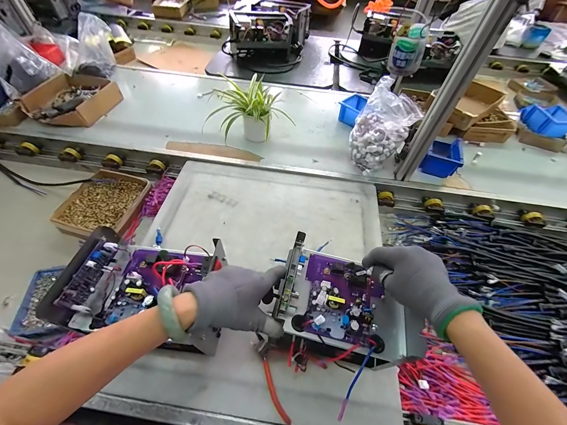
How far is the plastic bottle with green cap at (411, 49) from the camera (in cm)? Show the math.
Edge pixels: (415, 23), (399, 76)
True size: about 10.9 cm
Size in the image = sqrt((415 - 399)^2 + (76 - 23)^2) = 55 px
Focal length: about 250 px
Distance from the camera = focal length * true size / size in the image = 250 * 10.9 / 55 = 49.5 cm
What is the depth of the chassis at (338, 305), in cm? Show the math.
Edge pixels: (284, 280), (424, 355)
True size: about 25.4 cm
Size in the image = sqrt((424 - 284)^2 + (355 - 280)^2) = 159 px
Distance from the camera = focal length * true size / size in the image = 250 * 25.4 / 159 = 39.9 cm
